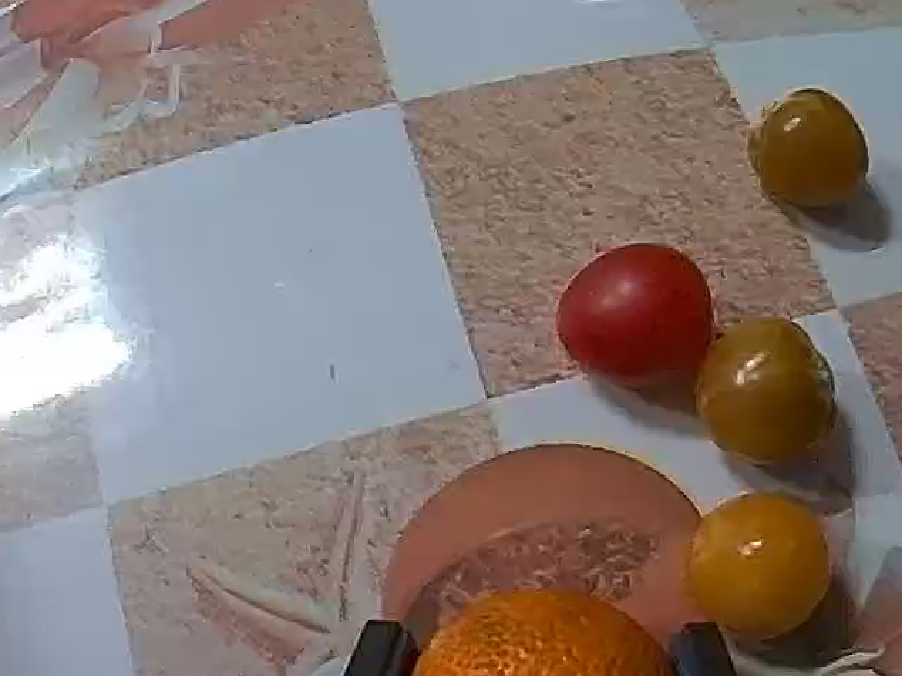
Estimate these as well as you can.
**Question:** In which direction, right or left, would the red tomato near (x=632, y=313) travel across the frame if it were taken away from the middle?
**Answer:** right

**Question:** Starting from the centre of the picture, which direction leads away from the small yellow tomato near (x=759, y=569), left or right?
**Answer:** left

